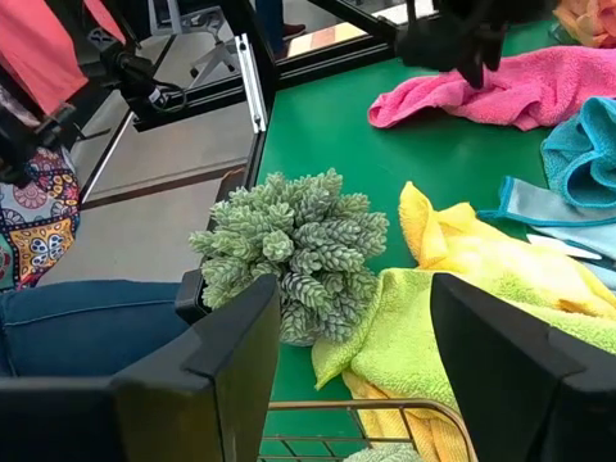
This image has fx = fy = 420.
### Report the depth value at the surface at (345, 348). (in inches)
Approximately 12.2 in.

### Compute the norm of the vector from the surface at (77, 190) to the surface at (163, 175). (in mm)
Approximately 604 mm.

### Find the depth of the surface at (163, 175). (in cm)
I'd say 229.4 cm.

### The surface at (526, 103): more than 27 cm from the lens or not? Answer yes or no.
yes

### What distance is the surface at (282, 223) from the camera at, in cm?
Close to 29.9 cm.

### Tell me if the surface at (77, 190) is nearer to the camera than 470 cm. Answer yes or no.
yes

